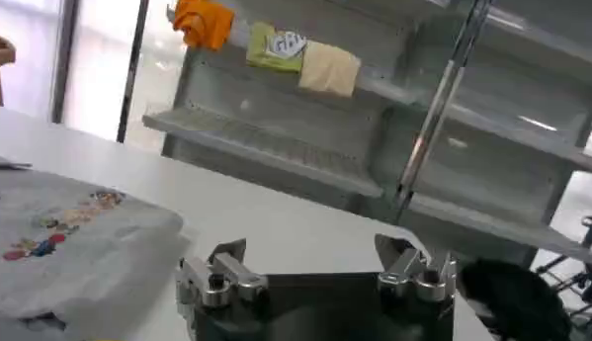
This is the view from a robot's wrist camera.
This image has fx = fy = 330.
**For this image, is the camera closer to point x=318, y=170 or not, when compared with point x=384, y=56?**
Yes

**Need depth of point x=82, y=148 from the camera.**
1.8ft

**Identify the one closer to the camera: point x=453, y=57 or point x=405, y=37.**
Point x=453, y=57

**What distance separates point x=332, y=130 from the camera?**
5.0ft

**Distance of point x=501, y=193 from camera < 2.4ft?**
No

